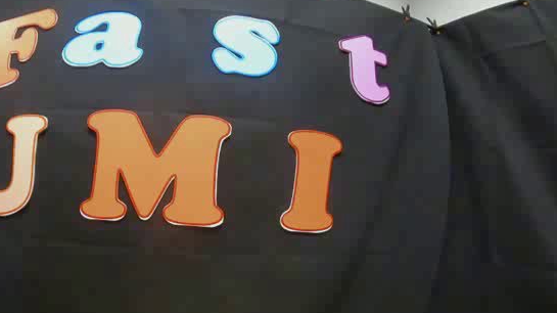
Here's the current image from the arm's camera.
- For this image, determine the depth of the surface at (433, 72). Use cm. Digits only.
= 113.0
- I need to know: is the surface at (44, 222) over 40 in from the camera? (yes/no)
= no
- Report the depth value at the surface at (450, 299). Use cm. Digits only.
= 93.0
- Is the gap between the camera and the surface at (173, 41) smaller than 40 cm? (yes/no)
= no
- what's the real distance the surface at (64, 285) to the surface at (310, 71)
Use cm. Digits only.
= 94.5
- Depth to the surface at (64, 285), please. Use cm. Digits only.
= 65.4
